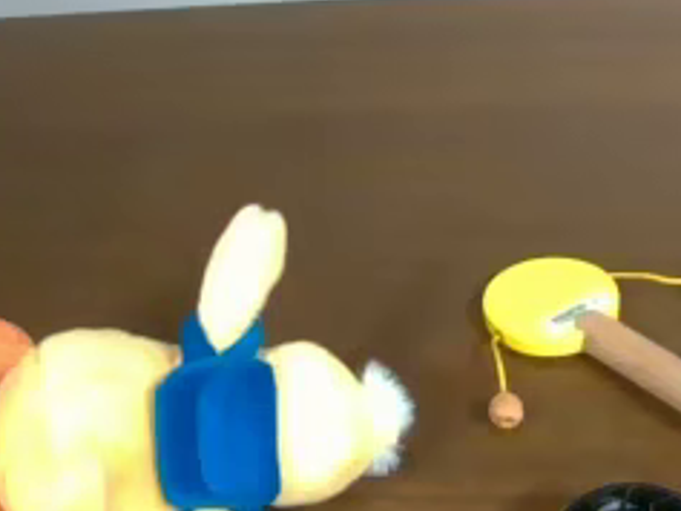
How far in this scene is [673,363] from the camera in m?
0.304

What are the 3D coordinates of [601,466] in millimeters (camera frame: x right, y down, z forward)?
(83, 67, 293)

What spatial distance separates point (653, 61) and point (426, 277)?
21.2 centimetres

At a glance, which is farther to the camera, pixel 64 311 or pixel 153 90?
pixel 153 90

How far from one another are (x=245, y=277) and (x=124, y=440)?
6.0 centimetres

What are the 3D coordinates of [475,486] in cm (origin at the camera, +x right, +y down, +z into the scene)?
(4.3, 7.4, 29.4)

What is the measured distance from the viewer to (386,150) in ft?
1.527

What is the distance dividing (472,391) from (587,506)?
7.9 centimetres

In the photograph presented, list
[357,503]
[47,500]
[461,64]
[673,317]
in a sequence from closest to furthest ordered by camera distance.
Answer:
1. [47,500]
2. [357,503]
3. [673,317]
4. [461,64]

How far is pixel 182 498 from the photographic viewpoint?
10.46 inches

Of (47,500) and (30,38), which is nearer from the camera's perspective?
(47,500)

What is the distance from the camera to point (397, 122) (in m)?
0.488

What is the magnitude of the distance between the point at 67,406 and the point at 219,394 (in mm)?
42

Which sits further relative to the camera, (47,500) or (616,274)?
(616,274)

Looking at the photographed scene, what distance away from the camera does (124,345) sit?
0.918ft

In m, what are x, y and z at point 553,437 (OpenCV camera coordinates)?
(0.070, 0.060, 0.305)

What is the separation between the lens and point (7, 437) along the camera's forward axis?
0.869ft

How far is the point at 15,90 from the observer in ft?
1.936

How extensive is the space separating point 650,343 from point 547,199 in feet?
0.377

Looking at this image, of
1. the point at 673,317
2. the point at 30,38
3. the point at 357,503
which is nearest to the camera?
the point at 357,503

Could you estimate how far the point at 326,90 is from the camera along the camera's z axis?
530 millimetres

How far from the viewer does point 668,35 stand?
0.523 meters

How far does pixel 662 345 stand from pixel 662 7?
0.299 m
